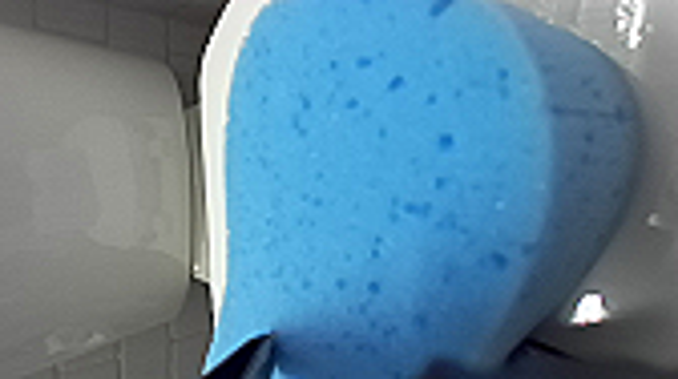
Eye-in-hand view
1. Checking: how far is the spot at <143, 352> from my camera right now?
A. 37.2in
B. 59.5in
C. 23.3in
C
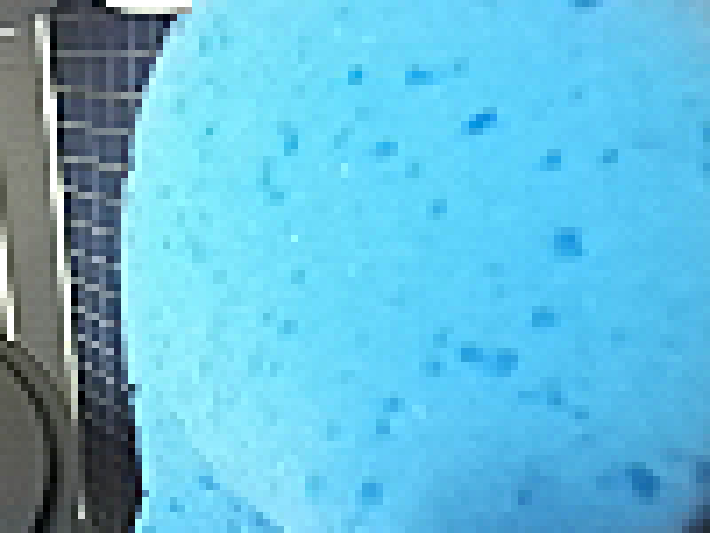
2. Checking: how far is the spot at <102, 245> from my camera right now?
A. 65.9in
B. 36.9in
B
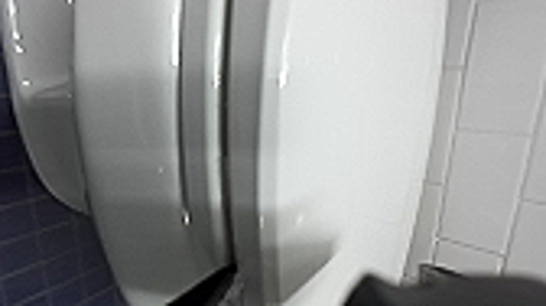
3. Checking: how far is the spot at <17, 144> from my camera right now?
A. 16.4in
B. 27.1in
A
